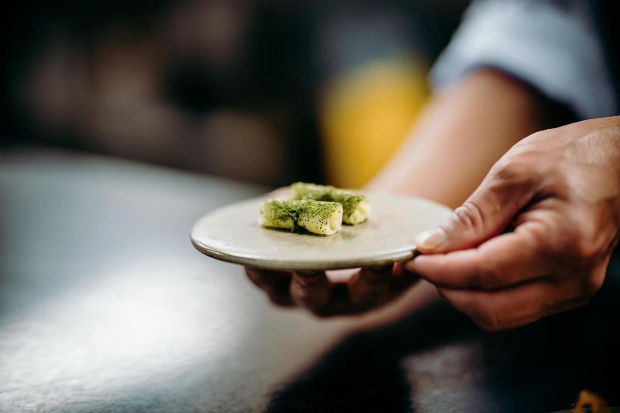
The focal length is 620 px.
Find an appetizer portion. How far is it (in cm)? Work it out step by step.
Pixel: (302, 215)
Opposite edges: (259, 212), (341, 218)
Span in pixels = √((341 − 259)² + (218 − 212)²) = 82 px
Actual span ≈ 5.2 cm
Depth = focal length × actual span / span in pixels = 620 × 5.2 / 82 = 39.3 cm
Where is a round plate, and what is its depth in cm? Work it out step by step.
Pixel: (317, 249)
Opposite edges: (193, 243), (449, 214)
Span in pixels = √((449 − 193)² + (243 − 214)²) = 258 px
Actual span ≈ 15.2 cm
Depth = focal length × actual span / span in pixels = 620 × 15.2 / 258 = 36.5 cm
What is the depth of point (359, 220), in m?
0.41
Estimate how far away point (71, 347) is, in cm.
40.6
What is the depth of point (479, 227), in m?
0.35
